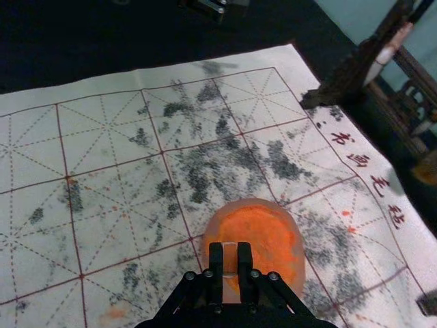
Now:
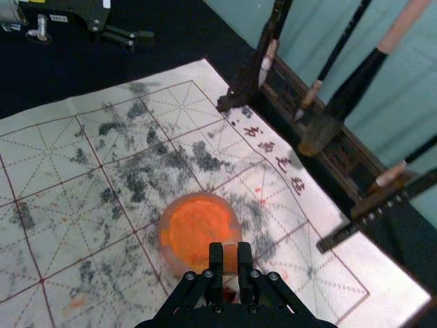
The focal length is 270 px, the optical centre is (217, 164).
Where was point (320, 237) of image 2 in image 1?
[422, 291]
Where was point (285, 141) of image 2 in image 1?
[384, 156]
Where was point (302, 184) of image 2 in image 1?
[401, 215]
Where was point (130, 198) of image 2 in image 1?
[190, 196]
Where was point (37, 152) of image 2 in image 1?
[96, 126]
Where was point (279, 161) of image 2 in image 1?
[375, 181]
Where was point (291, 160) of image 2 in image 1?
[389, 182]
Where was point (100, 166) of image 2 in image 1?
[161, 152]
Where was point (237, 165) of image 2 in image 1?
[321, 177]
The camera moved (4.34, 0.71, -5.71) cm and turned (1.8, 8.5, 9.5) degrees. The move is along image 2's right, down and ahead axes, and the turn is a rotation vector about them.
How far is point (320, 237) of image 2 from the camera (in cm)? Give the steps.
Same point in image 1: (422, 291)
Lens distortion: small
Corrected for the turn = (422, 291) rotated by (-1.8, -8.5, -9.5) degrees = (384, 259)
Parallax in x = 384 − 320 = 64 px
Pixels from centre = 384 − 217 = 167 px
Depth = (focal length × move right − pixels from centre × move ahead) ÷ parallax = (270 × 4.34 − 167 × (-5.71)) ÷ 64 = (1171.8 − (-953.57)) ÷ 64 = 2125.37 ÷ 64 = 33.2 cm
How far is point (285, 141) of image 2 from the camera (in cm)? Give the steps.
Same point in image 1: (384, 156)
Lens distortion: small
Corrected for the turn = (384, 156) rotated by (-1.8, -8.5, -9.5) degrees = (330, 143)
Parallax in x = 330 − 285 = 45 px
Pixels from centre = 330 − 217 = 113 px
Depth = (focal length × move right − pixels from centre × move ahead) ÷ parallax = (270 × 4.34 − 113 × (-5.71)) ÷ 45 = (1171.8 − (-645.23)) ÷ 45 = 1817.03 ÷ 45 = 40.4 cm
